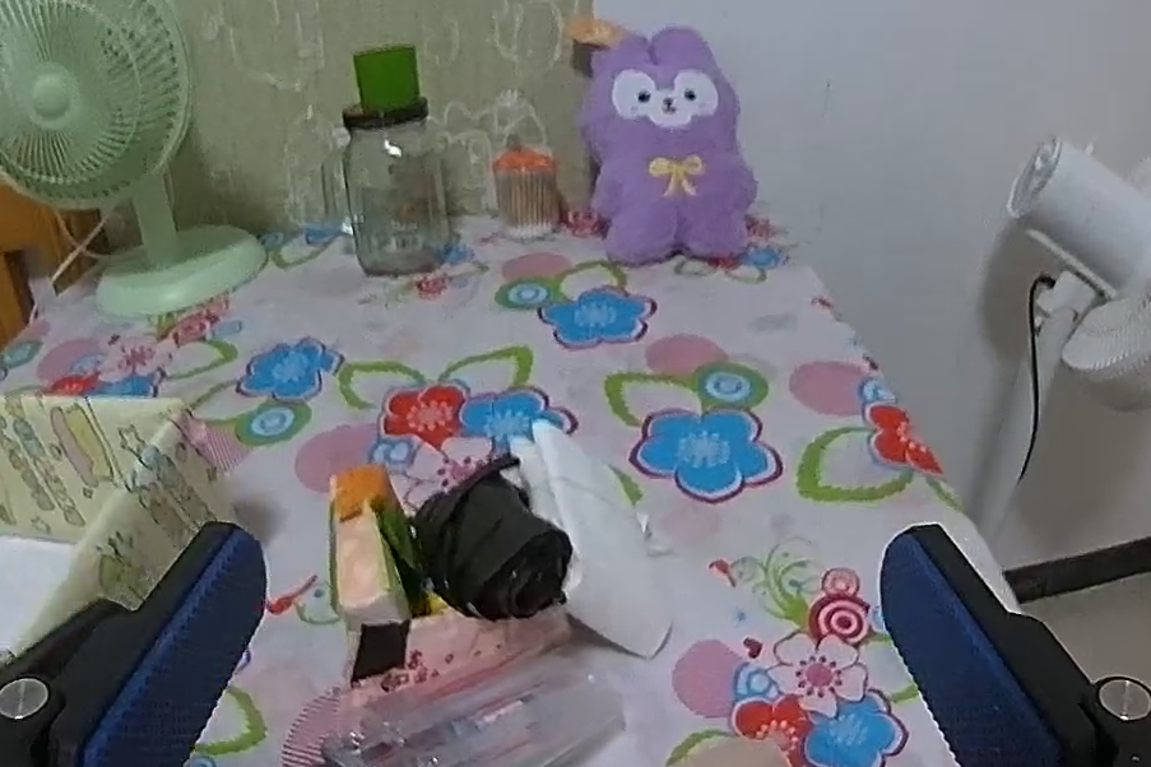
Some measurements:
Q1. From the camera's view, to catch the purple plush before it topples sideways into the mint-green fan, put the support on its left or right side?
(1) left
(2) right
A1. (1) left

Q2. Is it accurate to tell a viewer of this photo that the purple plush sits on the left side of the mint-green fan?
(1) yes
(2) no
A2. (2) no

